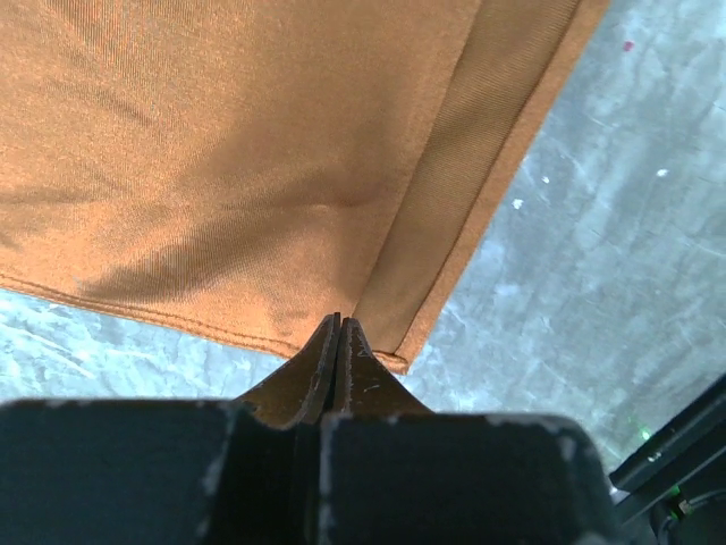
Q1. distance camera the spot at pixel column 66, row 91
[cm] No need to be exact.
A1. Roughly 13 centimeters

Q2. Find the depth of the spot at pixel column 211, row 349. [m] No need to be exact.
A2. Roughly 0.19 meters

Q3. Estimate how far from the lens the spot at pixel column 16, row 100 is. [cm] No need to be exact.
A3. Roughly 14 centimeters

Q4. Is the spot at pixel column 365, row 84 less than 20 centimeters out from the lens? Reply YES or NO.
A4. YES

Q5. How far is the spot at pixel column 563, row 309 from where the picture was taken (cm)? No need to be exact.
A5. Roughly 17 centimeters

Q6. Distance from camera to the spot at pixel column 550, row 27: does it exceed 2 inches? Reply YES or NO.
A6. YES

